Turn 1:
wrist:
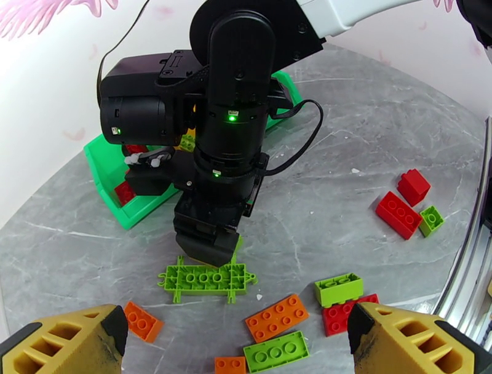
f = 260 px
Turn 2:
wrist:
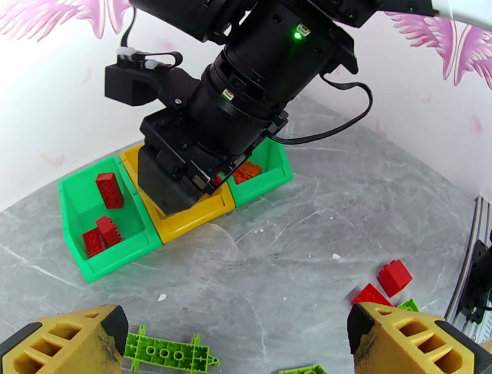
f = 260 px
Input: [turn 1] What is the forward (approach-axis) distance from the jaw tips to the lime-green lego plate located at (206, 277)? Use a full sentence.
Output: The fingertips would draw even with the lime-green lego plate located at (206, 277) after a forward move of 155 millimeters.
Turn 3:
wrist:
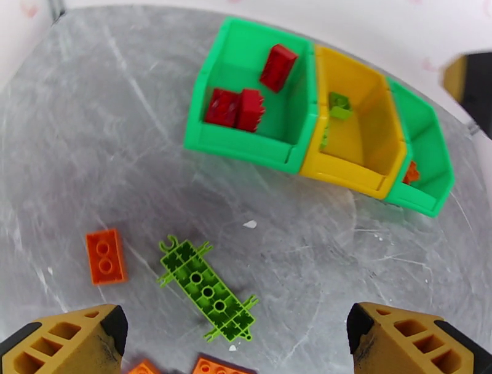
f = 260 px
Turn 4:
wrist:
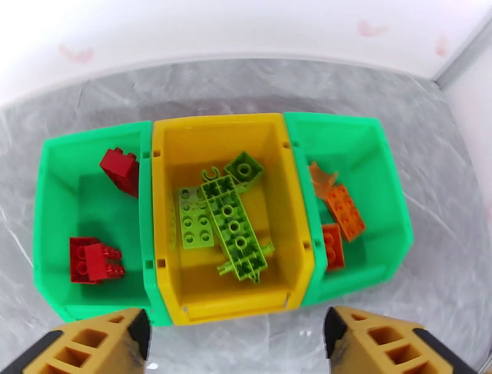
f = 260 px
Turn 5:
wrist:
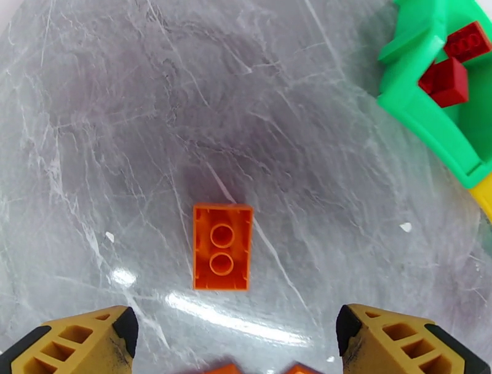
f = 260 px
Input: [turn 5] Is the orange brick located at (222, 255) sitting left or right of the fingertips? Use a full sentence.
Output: Relative to the gripper, the orange brick located at (222, 255) is on the left.
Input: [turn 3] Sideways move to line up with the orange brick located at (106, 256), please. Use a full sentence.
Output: The arm's lateral step to align the jaws with the orange brick located at (106, 256) is 120 millimeters to the left.
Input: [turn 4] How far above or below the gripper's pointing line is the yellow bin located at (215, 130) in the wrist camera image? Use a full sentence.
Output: Aligning the fingers with the yellow bin located at (215, 130), as seen in the wrist camera, takes a vertical move of 30 millimeters up.
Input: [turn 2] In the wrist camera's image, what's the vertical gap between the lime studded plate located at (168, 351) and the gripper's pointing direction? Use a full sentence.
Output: In the wrist camera image, the vertical offset of the lime studded plate located at (168, 351) from the gripper's pointing line is 173 millimeters down.
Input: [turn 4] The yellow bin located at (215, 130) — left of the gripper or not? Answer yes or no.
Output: yes
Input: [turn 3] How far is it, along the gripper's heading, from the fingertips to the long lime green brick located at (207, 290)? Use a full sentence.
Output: The remaining forward travel before the fingers are even with the long lime green brick located at (207, 290) is 95 millimeters.
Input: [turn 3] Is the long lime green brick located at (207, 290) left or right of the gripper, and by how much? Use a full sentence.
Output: The sideways correction needed to align the end effector with the long lime green brick located at (207, 290) is 29 millimeters to the left.
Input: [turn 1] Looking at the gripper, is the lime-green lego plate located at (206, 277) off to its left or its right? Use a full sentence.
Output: With respect to the fingers, the lime-green lego plate located at (206, 277) is located on the left.
